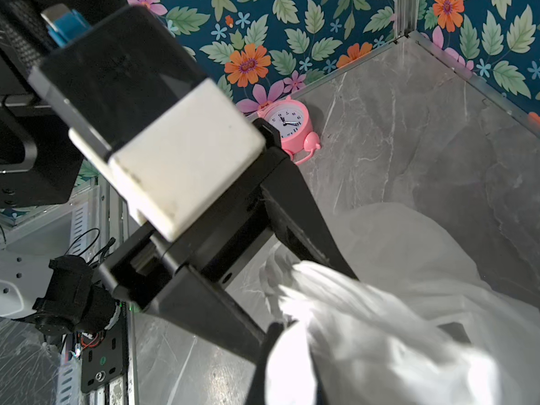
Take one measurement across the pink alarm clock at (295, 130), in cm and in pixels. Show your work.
Real span ~ 13.7 cm
Opposite edges: (275, 101), (312, 154)
Span in pixels = sqrt((312 - 275)**2 + (154 - 101)**2) = 65 px
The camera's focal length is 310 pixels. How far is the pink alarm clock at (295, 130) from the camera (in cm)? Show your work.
Distance from the camera = focal length * real span / span in pixels = 310 * 13.7 / 65 = 65.3 cm
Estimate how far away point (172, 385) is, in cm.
43.8
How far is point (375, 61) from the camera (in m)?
0.69
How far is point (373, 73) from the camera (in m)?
0.67
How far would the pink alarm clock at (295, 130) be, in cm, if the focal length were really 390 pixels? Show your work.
Distance from the camera = focal length * real span / span in pixels = 390 * 13.7 / 65 = 82.2 cm
